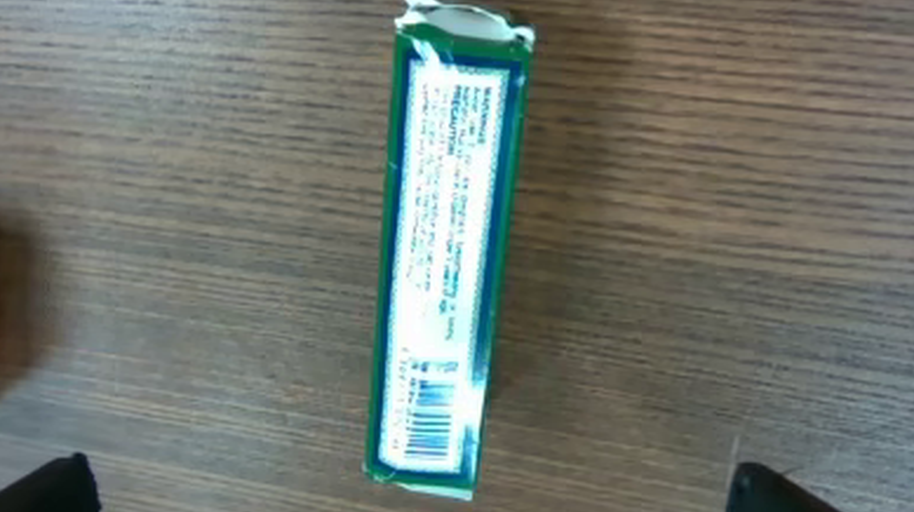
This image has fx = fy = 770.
What width must the gripper clear to close on the narrow green box (m)? Leave out the unit. -> 0.02
What is the real-world size of the narrow green box at its longest (m)? Leave out the unit. -> 0.09
What's the depth to the narrow green box (m)? Leave out the unit. -> 0.12
